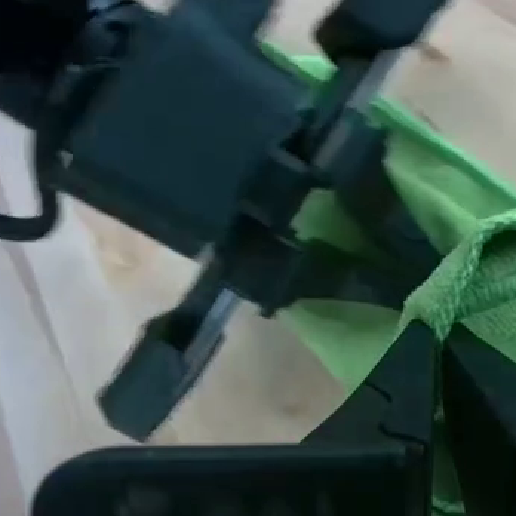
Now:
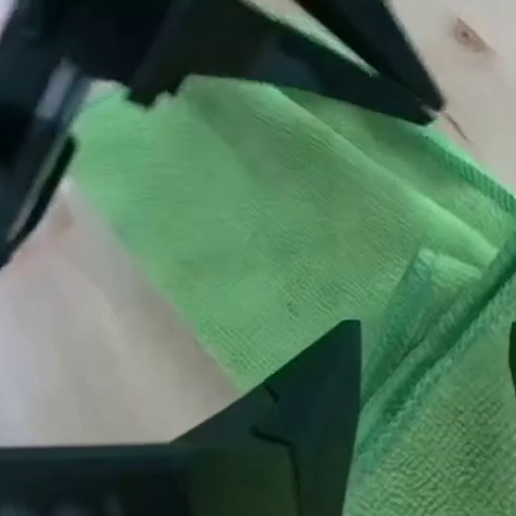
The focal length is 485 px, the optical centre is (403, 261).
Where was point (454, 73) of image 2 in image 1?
[425, 81]
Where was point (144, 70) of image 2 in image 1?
moved
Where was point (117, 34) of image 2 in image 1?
moved
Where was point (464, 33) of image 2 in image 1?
[430, 50]
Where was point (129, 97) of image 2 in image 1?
moved
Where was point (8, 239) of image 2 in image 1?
moved
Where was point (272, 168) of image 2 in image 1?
hidden
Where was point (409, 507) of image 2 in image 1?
hidden
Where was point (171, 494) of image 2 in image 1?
on the gripper
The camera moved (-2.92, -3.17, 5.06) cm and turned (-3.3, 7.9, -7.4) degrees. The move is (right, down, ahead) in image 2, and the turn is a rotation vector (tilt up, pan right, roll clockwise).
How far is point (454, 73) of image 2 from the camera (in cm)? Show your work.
Match in image 1: (425, 81)
Lens distortion: small
Corrected for the turn = (425, 81) rotated by (3.3, -7.9, 7.4) degrees = (383, 49)
Shift in x = 383 − 454 = -71 px
Pixels from centre = 383 − 403 = -20 px
Depth = (focal length × move right − pixels from centre × move ahead) ÷ shift = (485 × (-2.92) − (-20) × 5.06) ÷ (-71) = (-1416.2 − (-101.2)) ÷ (-71) = -1315 ÷ (-71) = 18.5 cm
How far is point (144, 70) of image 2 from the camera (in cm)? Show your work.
Match in image 1: it moved, so can't triangulate
Depth by eye ≈ 9.3 cm
